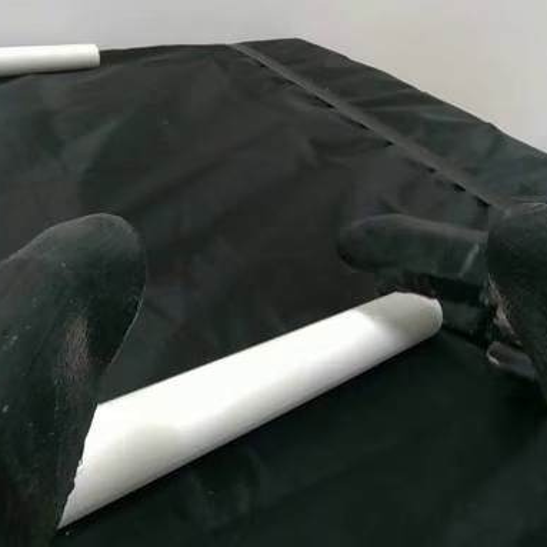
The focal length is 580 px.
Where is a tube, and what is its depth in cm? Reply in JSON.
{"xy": [166, 424], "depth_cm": 20.2}
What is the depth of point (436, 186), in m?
0.456
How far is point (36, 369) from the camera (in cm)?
6.3
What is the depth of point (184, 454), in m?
0.205
